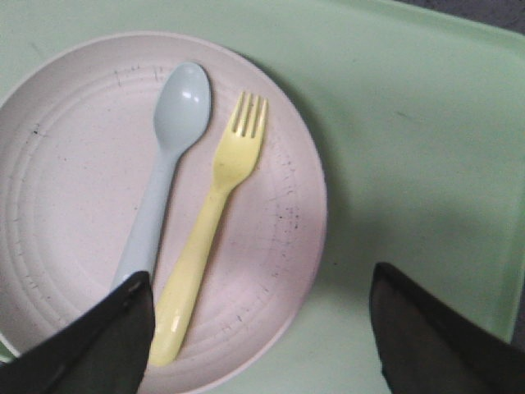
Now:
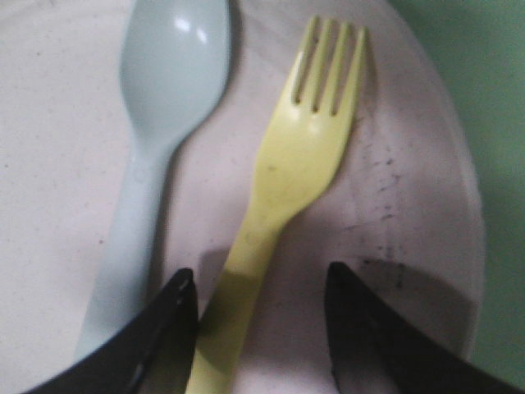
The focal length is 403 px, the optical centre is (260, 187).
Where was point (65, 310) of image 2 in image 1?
[112, 248]
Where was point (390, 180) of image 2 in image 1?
[290, 172]
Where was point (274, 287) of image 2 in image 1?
[231, 232]
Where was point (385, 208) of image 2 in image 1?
[288, 187]
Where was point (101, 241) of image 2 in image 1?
[136, 208]
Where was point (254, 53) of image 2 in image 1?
[221, 110]
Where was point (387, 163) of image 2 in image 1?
[288, 164]
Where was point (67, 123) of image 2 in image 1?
[121, 145]
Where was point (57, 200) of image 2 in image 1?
[112, 186]
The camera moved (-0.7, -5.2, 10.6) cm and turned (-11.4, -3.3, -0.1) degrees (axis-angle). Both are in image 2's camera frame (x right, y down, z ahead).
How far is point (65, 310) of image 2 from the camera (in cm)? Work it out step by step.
In image 1: (112, 248)
Lens distortion: small
With the camera's turn undone = (112, 248) rotated by (11.4, 3.3, 0.1) degrees = (139, 167)
Disparity in y = 167 - 310 = -143 px
Pixels from centre = 167 - 187 = -20 px
Depth = (focal length * move down - pixels from centre * move ahead) / disparity = (403 * (-5.2) - (-20) * 10.6) / (-143) = (-2095.6 - (-212)) / (-143) = -1883.6 / (-143) = 13.2 cm
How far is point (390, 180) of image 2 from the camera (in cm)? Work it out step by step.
In image 1: (290, 172)
Lens distortion: small
With the camera's turn undone = (290, 172) rotated by (11.4, 3.3, 0.1) degrees = (315, 90)
Disparity in y = 90 - 180 = -90 px
Pixels from centre = 90 - 187 = -97 px
Depth = (focal length * move down - pixels from centre * move ahead) / disparity = (403 * (-5.2) - (-97) * 10.6) / (-90) = (-2095.6 - (-1028.2)) / (-90) = -1067.4 / (-90) = 11.9 cm
